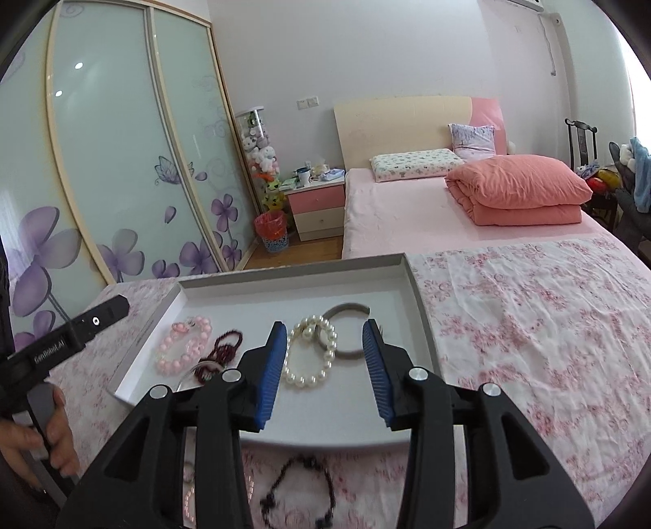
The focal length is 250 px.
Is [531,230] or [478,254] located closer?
[478,254]

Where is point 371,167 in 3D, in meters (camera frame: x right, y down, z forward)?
(0.377, -0.798, 1.936)

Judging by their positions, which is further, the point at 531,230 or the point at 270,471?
the point at 531,230

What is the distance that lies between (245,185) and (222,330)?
82.02 inches

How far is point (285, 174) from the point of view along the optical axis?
2144mm

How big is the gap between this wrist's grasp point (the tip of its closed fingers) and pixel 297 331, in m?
0.129

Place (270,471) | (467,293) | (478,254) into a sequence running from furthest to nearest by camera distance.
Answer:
1. (478,254)
2. (467,293)
3. (270,471)

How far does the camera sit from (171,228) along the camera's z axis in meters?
1.240

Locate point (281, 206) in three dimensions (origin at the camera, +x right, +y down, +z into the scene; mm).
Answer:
(-369, -493, 2075)

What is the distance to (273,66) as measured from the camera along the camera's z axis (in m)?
1.603

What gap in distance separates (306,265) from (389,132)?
74.62 inches

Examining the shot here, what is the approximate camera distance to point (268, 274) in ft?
1.041

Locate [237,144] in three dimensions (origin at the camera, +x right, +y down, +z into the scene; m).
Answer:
(-0.783, -1.074, 1.972)

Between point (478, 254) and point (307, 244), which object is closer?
point (478, 254)

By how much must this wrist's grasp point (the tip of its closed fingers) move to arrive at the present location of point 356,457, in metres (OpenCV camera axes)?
(0.021, 0.100, 0.009)

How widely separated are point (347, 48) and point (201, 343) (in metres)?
2.227

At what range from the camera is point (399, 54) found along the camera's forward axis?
144.3cm

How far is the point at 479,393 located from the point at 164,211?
1507mm

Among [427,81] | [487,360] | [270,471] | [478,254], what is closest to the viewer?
[270,471]

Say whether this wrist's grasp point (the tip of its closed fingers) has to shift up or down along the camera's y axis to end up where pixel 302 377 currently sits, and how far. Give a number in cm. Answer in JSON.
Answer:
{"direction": "down", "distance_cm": 6.3}

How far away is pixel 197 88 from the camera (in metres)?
1.360

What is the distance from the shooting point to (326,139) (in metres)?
1.942

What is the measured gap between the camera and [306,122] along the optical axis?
1876mm

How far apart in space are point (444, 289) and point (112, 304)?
0.327 meters

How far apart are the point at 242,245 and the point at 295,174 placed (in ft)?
2.562

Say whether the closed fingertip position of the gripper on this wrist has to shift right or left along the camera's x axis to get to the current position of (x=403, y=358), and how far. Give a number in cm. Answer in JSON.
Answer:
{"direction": "right", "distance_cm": 2.8}

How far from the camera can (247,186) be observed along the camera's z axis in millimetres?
2162
